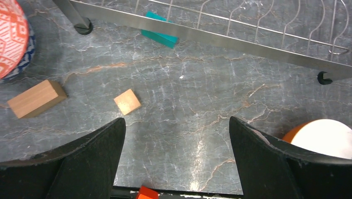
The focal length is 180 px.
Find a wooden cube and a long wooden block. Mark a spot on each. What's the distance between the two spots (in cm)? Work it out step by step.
Wooden cube: at (127, 101), depth ≈ 22.3 cm
Long wooden block: at (36, 98), depth ≈ 20.9 cm
Gap in the image plane ≈ 10.4 cm
Depth gap = 22.3 − 20.9 = 1.4 cm
Total distance = √(gap in the image plane² + depth gap²) = √(10.4² + 1.4²) = 10.5 cm
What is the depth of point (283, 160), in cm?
7.2
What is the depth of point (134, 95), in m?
0.225
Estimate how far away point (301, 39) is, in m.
0.293
